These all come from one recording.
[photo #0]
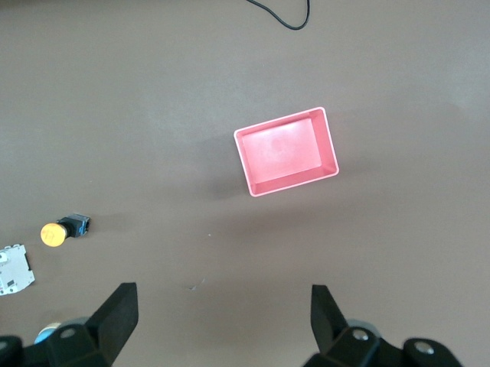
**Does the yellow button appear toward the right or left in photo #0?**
left

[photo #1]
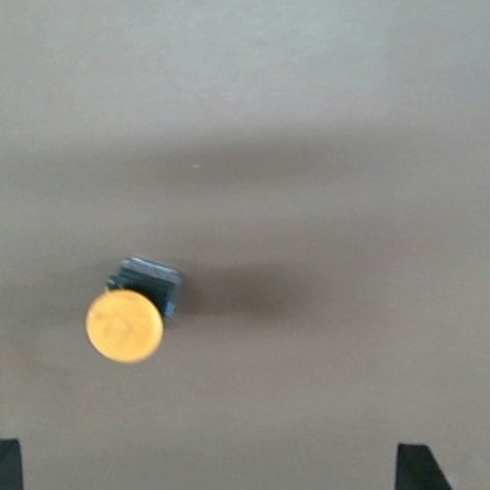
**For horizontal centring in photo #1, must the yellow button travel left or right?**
right

